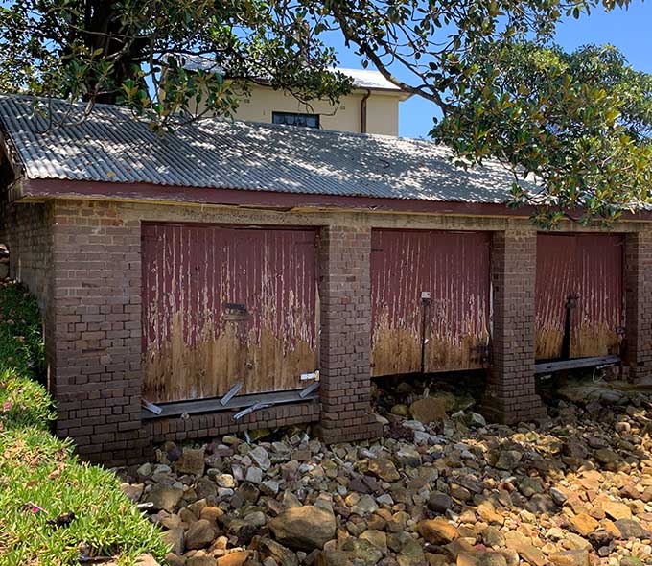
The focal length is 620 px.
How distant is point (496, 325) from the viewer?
9000mm

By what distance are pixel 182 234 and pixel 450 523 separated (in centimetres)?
413

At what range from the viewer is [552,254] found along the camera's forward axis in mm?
9617

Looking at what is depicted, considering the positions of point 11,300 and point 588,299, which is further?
point 588,299

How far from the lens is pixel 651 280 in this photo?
33.7 feet

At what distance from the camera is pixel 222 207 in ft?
22.8

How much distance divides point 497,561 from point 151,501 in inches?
121

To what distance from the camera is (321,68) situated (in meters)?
12.4

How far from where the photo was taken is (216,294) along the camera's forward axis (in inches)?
286

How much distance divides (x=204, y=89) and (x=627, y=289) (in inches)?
297

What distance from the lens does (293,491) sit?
6348 mm

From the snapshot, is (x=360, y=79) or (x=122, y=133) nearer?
(x=122, y=133)

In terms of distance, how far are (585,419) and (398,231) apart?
4098 mm

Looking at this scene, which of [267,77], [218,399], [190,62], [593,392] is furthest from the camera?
[190,62]

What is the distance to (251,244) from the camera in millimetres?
7402

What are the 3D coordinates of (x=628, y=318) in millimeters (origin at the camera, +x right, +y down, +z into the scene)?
(5049, 584, 10344)

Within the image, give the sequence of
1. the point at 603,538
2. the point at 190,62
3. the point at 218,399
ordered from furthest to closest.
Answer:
the point at 190,62
the point at 218,399
the point at 603,538

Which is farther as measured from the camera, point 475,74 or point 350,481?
point 475,74

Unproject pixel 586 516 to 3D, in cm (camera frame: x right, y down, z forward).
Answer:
(262, 235, 624)

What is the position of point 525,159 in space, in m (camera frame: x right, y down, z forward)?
(2.39, -1.47, 7.40)

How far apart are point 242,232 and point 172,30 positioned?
15.9ft

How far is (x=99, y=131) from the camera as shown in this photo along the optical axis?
757cm

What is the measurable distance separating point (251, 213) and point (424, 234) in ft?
8.60
